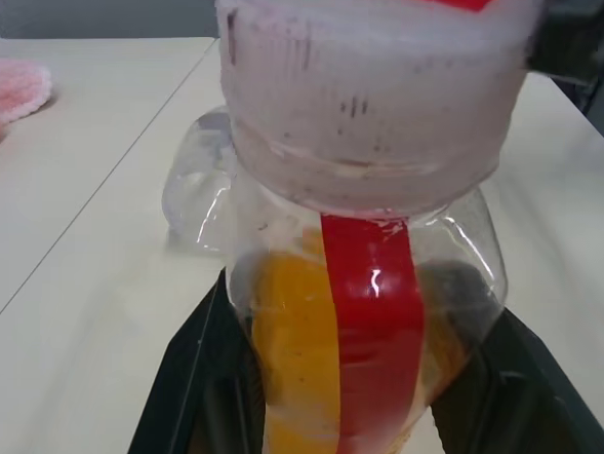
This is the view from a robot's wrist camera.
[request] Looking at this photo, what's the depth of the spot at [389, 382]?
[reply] 6.3 centimetres.
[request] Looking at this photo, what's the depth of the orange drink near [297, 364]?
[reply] 6.3 centimetres.
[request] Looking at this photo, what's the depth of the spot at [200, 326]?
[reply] 6.7 centimetres.
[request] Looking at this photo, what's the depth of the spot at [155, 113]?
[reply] 41.4 centimetres.
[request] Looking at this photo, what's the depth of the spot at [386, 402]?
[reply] 6.5 centimetres.
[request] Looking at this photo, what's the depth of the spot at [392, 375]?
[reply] 6.2 centimetres.
